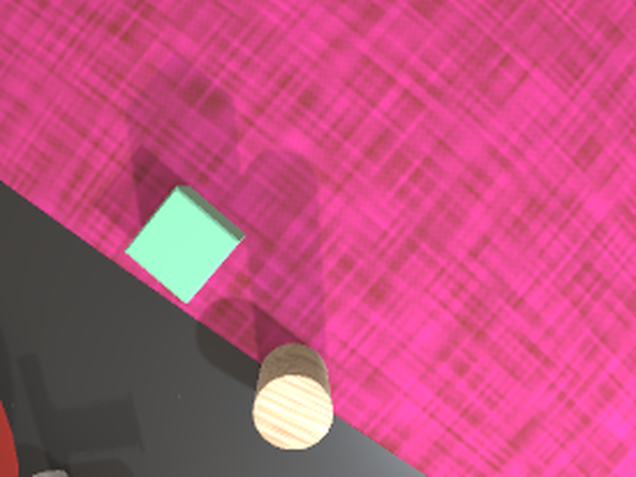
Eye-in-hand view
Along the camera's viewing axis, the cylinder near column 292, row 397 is 10.9 inches out.
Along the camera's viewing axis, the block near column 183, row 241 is 11.3 inches out.
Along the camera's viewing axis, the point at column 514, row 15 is 12.6 inches out.
